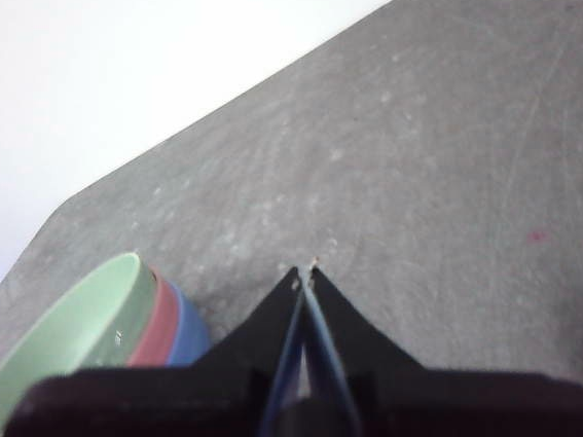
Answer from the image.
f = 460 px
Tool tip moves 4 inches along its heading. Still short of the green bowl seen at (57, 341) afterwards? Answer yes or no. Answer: yes
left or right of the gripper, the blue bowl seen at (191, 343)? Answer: left
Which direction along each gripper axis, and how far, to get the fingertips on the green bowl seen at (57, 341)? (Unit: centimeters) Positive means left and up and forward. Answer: [+19.6, -17.5, +18.6]
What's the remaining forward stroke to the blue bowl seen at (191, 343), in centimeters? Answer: 14.0
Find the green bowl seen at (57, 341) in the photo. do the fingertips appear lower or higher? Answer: higher
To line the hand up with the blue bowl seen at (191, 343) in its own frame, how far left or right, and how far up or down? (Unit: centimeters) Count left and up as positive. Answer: [+7.6, -13.9]
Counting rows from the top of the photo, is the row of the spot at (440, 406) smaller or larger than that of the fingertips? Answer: larger
